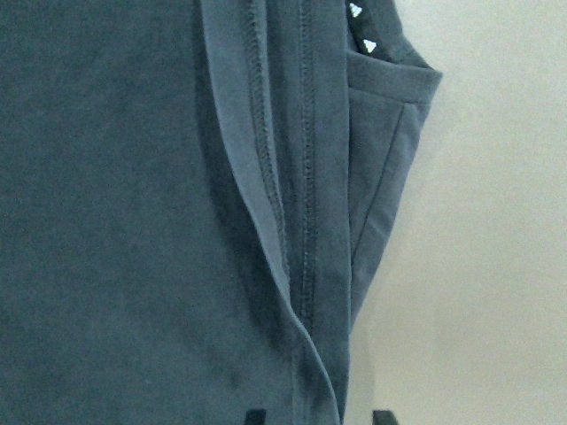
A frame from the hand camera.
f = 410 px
The estimated depth of the spot at pixel (303,43) from the camera is 18 centimetres.
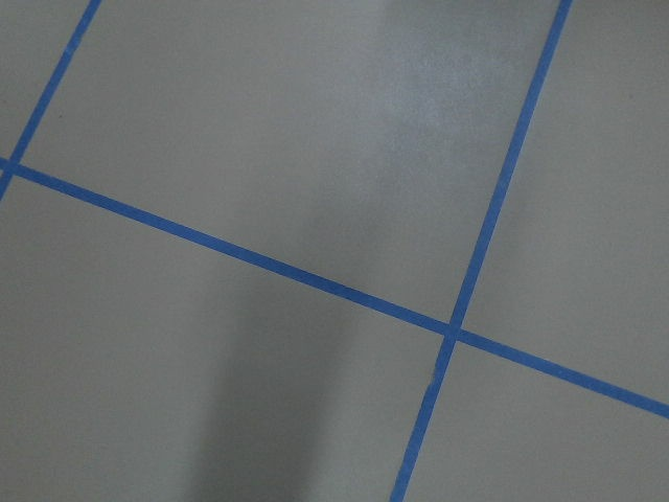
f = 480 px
The estimated depth of the spot at pixel (433,404) from the camera is 38 centimetres.
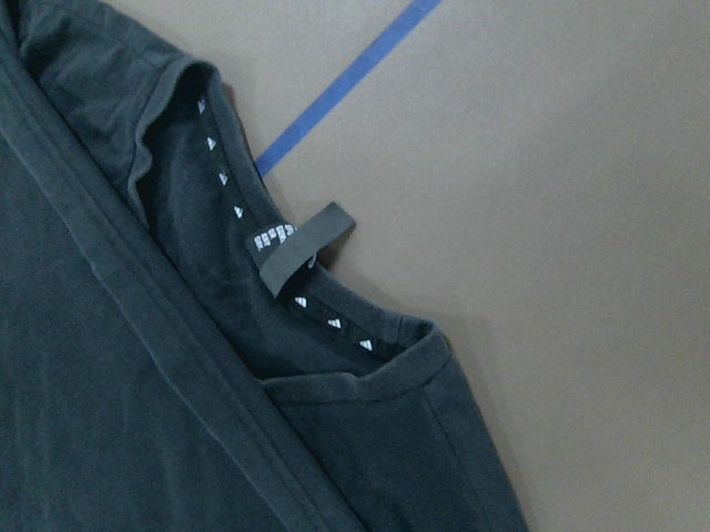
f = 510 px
The estimated depth of the spot at pixel (408,55) from the camera is 24 centimetres.
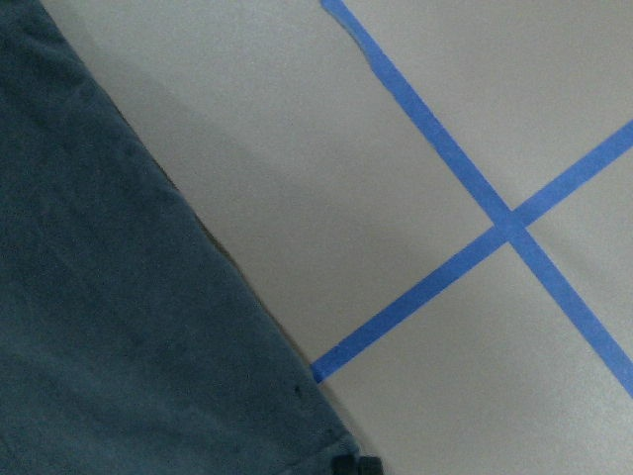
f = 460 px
The estimated depth of the spot at pixel (607,270) from the camera is 21 centimetres.
